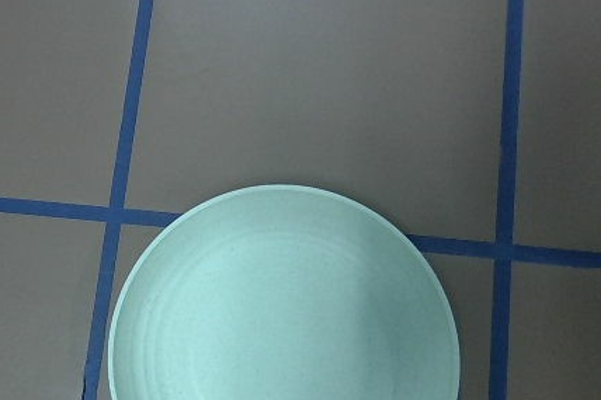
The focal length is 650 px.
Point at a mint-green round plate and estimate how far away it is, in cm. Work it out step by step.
Pixel: (281, 301)
Opposite edges: (110, 341), (456, 338)
Size in the image = sqrt((456 - 110)^2 + (341 - 338)^2) = 346 px
Real size ≈ 19.9 cm
Distance from the camera = focal length * real size / size in the image = 650 * 19.9 / 346 = 37.4 cm
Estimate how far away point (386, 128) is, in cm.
40.9
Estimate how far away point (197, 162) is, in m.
0.420
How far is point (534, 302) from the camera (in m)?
0.382
